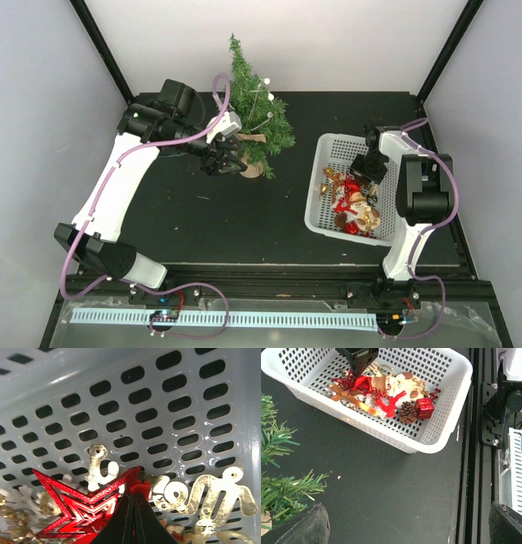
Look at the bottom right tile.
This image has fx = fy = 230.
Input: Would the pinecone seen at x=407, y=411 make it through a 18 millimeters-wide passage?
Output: nope
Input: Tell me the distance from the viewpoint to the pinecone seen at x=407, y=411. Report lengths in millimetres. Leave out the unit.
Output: 485
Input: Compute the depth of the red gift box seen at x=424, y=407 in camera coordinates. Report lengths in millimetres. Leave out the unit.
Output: 494
